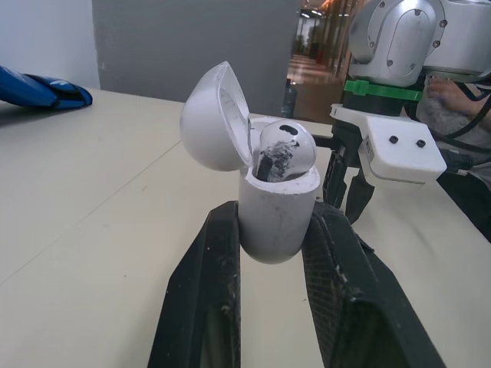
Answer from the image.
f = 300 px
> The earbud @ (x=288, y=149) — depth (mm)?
73 millimetres
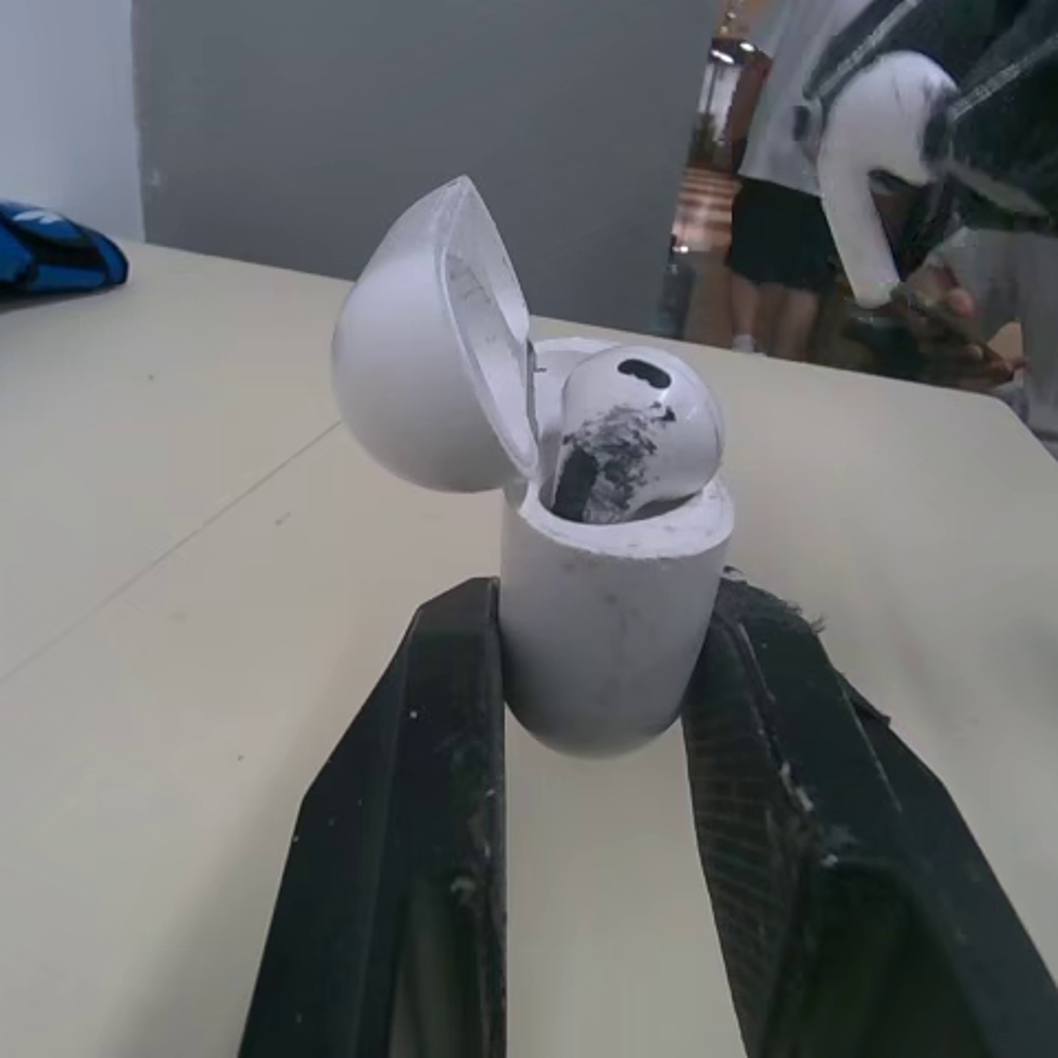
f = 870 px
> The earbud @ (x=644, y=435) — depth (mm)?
70 millimetres
